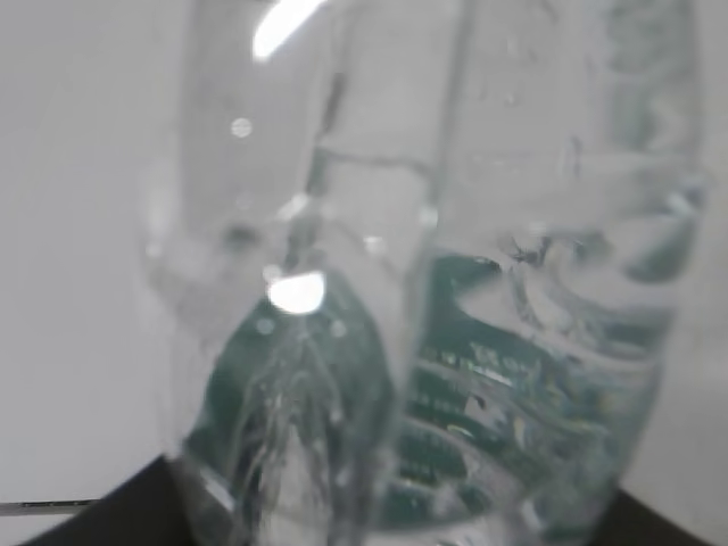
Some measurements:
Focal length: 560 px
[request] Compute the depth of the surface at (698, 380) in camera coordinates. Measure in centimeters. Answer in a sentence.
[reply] The surface at (698, 380) sits 17.3 cm from the camera.
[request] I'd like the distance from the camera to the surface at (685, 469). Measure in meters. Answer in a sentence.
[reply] Seen from the camera, the surface at (685, 469) lies at a depth of 0.176 m.
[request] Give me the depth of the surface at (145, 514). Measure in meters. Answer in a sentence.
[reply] The surface at (145, 514) appears at a camera distance of 0.070 m.
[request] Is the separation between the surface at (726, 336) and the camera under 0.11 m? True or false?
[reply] False
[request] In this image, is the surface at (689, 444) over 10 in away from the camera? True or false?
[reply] False
